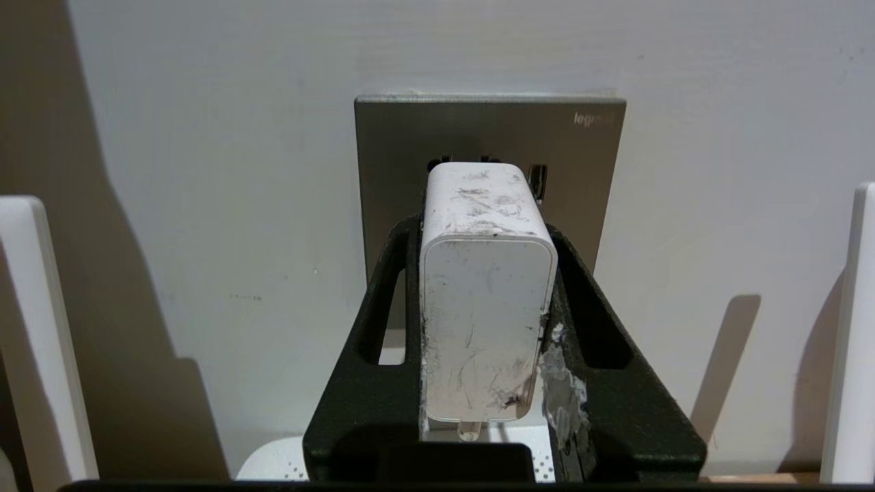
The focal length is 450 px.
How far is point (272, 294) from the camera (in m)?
0.189
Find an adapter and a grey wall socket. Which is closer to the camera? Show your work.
Adapter: at (487, 307), depth ≈ 9.9 cm
Grey wall socket: at (588, 177), depth ≈ 15.8 cm
Compare the depths: 9.9 < 15.8
Closer to the camera: adapter
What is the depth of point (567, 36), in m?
0.145
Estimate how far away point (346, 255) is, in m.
0.180
